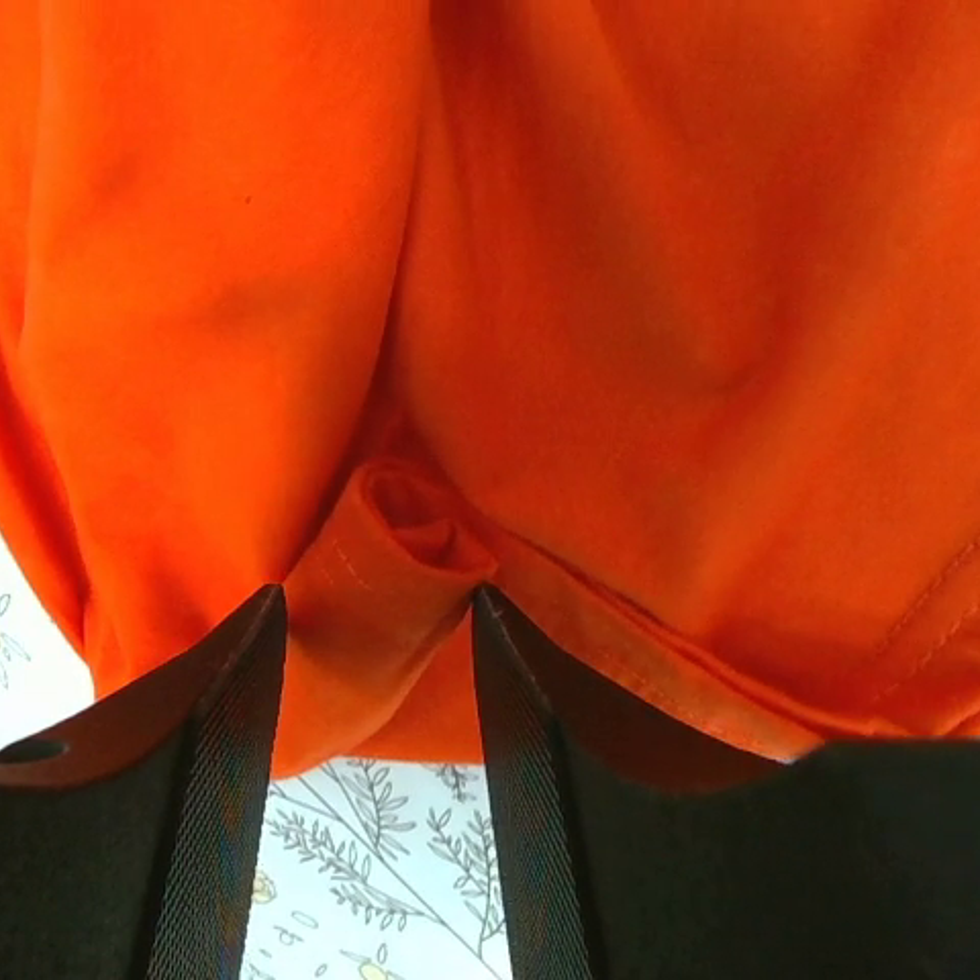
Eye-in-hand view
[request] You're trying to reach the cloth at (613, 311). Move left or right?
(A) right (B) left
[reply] A
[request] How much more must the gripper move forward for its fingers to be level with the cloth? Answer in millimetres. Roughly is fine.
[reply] 21 mm
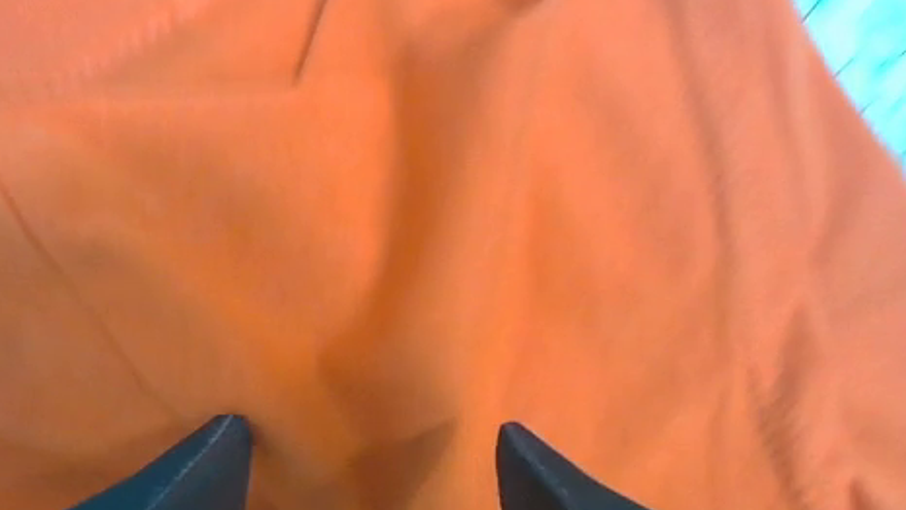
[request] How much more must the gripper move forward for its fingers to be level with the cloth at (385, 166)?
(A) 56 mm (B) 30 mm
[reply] A
